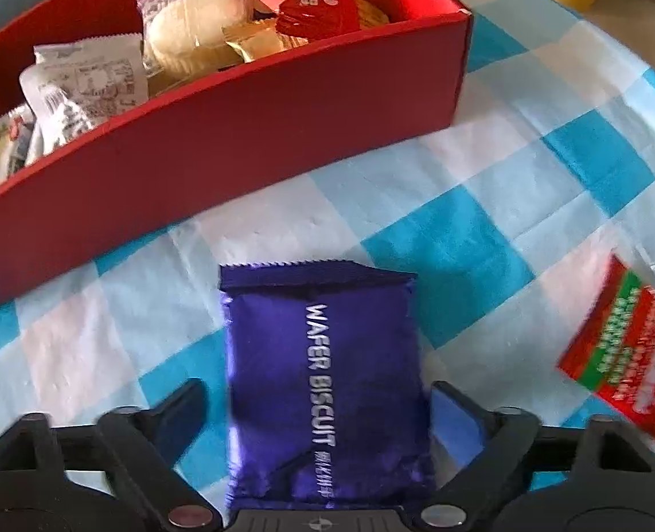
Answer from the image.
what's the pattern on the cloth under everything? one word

Checkered

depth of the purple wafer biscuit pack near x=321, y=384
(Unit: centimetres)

Estimated at 14.1 centimeters.

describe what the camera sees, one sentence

A black gripper is positioned around a purple wafer biscuit pack on a blue and white checkered cloth, with a red box of wrapped snacks behind it and a red and green packet off to the right.

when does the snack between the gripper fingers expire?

I can't tell its expiry date from this photo.

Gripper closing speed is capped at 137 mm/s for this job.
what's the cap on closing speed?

137 mm/s

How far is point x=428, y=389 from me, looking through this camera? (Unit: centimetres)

15.4 centimeters.

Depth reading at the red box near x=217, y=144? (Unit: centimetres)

That's 16.0 centimeters.

